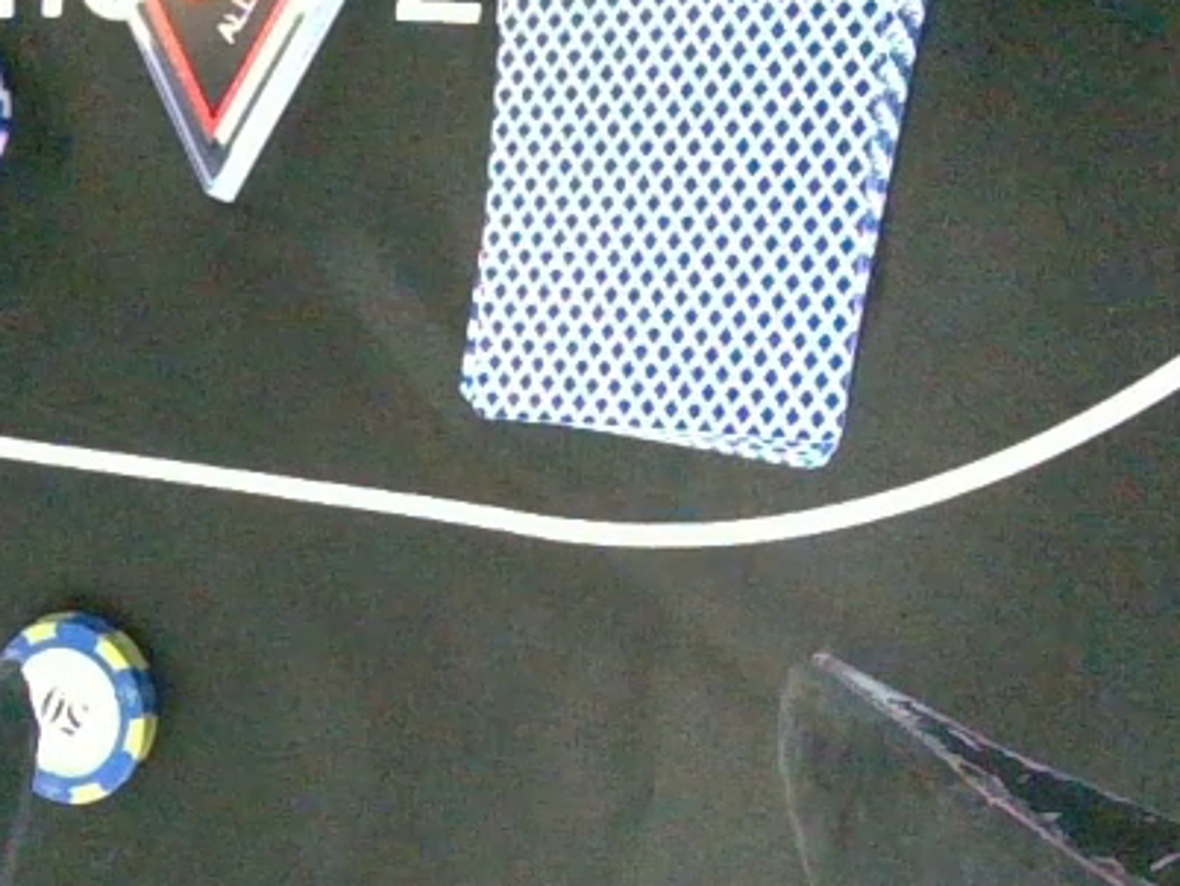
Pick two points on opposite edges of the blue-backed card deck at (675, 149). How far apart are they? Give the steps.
Physical size ~ 6.8 cm
Opposite edges: (491, 120), (891, 184)
Size in pixels = sqrt((891 - 491)**2 + (184 - 120)**2) = 405 px
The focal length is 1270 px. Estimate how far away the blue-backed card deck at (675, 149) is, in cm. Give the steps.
Distance = focal length * physical size / size in pixels = 1270 * 6.8 / 405 = 21.3 cm
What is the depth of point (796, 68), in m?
0.203
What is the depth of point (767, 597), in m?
0.229
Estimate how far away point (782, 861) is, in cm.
23.1
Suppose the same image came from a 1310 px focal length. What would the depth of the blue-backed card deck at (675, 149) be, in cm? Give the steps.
Distance = focal length * physical size / size in pixels = 1310 * 6.8 / 405 = 22.0 cm
